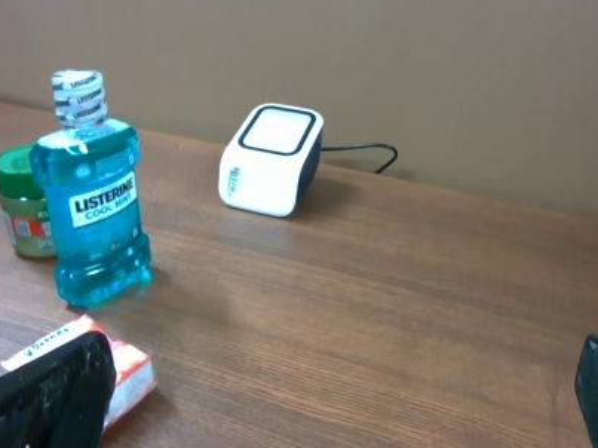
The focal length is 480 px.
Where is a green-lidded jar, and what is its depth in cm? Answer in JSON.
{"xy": [21, 195], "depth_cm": 38.4}
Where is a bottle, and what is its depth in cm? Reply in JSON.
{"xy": [85, 157], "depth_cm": 32.4}
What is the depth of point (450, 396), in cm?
32.4
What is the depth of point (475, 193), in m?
0.626
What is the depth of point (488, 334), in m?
0.384
